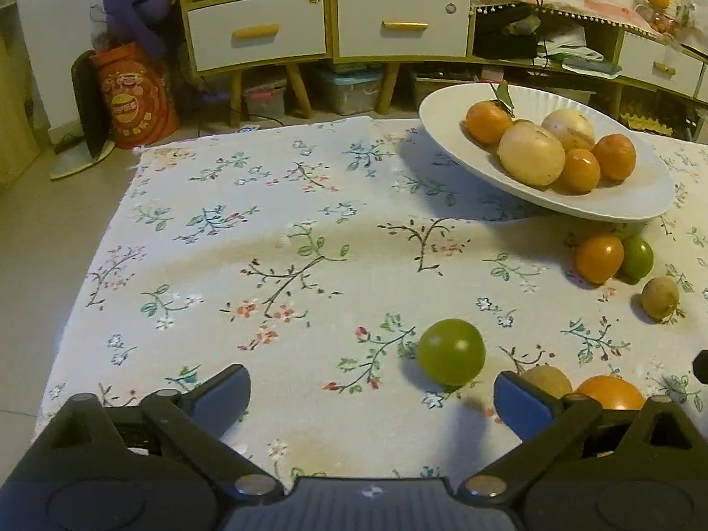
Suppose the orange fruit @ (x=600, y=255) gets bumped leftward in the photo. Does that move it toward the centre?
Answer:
yes
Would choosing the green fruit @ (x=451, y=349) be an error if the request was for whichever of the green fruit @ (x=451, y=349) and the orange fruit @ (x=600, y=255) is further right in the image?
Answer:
yes
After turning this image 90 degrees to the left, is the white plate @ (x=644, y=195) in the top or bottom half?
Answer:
top
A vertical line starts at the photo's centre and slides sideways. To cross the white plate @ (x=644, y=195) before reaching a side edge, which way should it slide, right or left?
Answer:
right
